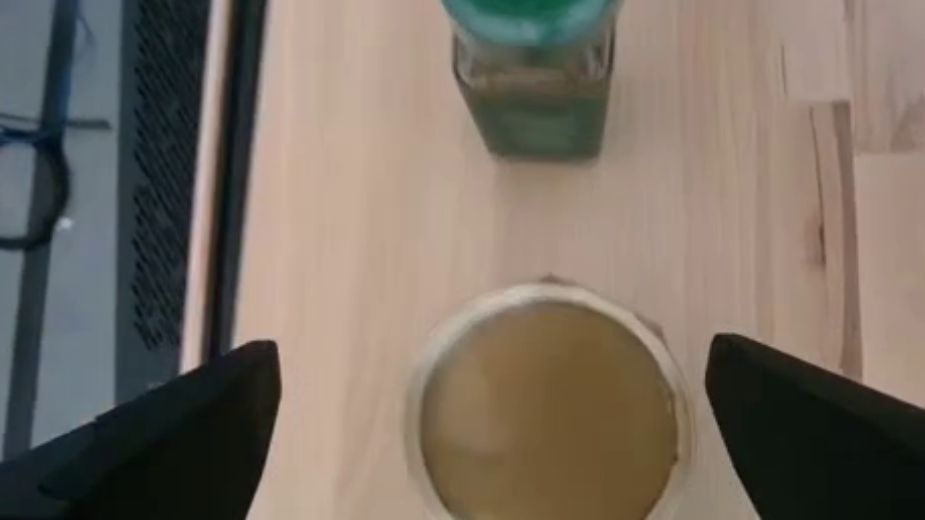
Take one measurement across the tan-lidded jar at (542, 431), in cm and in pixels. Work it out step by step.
Actual size ~ 5.7 cm
Edges: (406, 411), (689, 454)
Size in pixels = sqrt((689 - 406)**2 + (454 - 411)**2) = 286 px
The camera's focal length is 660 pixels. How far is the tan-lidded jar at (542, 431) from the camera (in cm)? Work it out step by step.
Depth = focal length * actual size / size in pixels = 660 * 5.7 / 286 = 13.2 cm
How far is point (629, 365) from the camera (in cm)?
13.0
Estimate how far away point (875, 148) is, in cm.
36.2
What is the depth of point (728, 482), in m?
0.221
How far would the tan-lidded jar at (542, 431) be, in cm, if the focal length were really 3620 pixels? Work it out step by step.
Depth = focal length * actual size / size in pixels = 3620 * 5.7 / 286 = 72.1 cm
